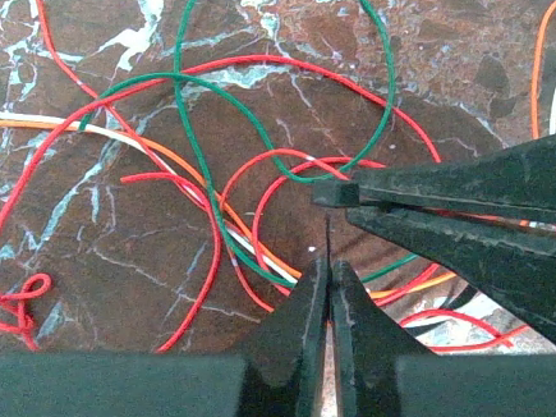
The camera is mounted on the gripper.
From the look of it, point 501,131 is one hundred eighty-seven millimetres from the camera.
The scene depth at point 290,149 is one hundred seventy-nine millimetres.
From the viewpoint of this photo, point 400,164 is one hundred eighty-two millimetres away.
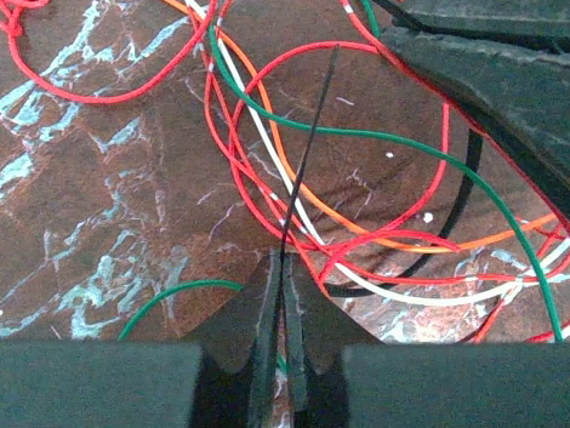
From the look of it, point 485,34 is eighty-three millimetres from the camera.
The scene depth at point 46,209 is one hundred forty-five millimetres.
From the viewpoint of this photo, point 393,397 is thirty-one millimetres away.
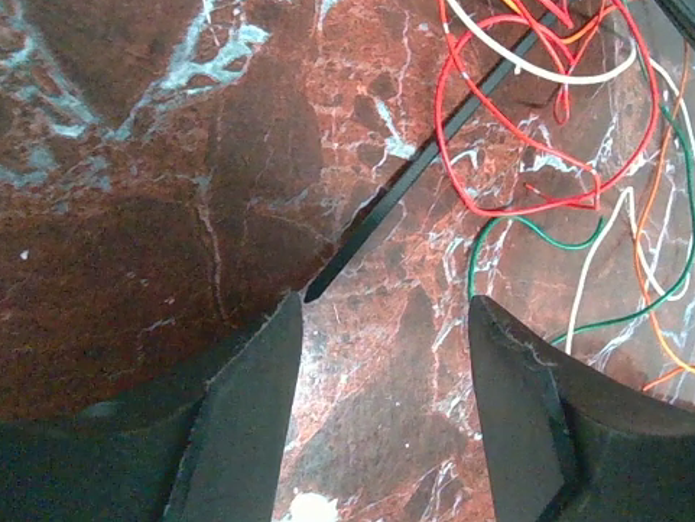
From the look of it, point 548,255 is two hundred thirty-three millimetres from the camera.
The scene depth at point 649,357 is three hundred nineteen millimetres.
From the viewpoint of this photo, point 400,438 is one hundred eighty-nine millimetres away.
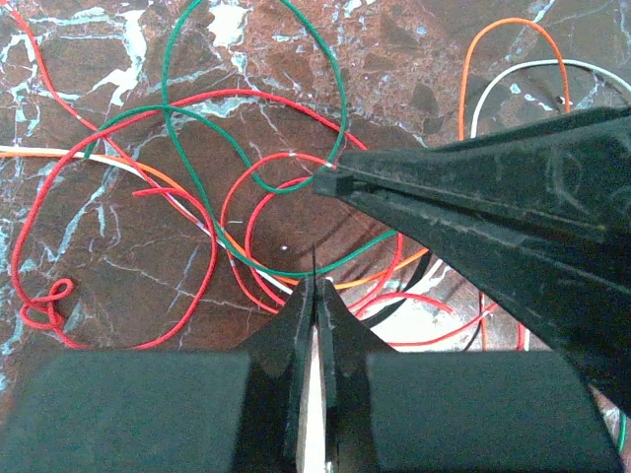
From the look of it, point 360,268 is one hundred seventy-four millimetres from the camera.
The scene depth at point 609,268 is sixty millimetres.
From the viewpoint of this photo, point 584,28 is two hundred twelve millimetres away.
